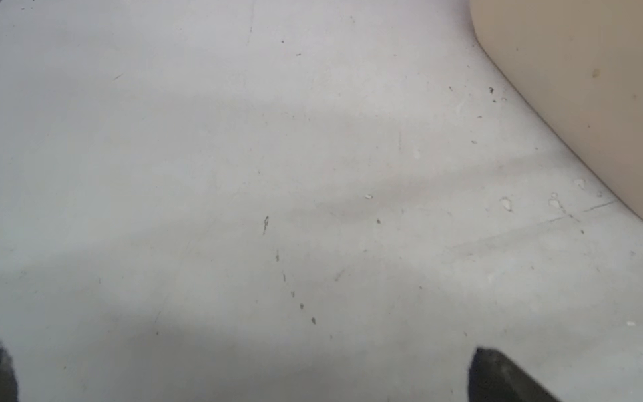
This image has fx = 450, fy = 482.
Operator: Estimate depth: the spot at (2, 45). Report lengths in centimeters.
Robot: About 23.5 cm.
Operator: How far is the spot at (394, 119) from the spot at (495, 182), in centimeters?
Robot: It comes to 4.9 cm.
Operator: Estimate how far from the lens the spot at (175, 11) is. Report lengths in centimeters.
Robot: Estimated at 25.6 cm.
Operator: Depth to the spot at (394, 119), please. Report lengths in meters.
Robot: Approximately 0.217 m.
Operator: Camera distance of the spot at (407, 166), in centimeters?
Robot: 20.3 cm from the camera.
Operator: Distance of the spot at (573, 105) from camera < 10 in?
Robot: Yes
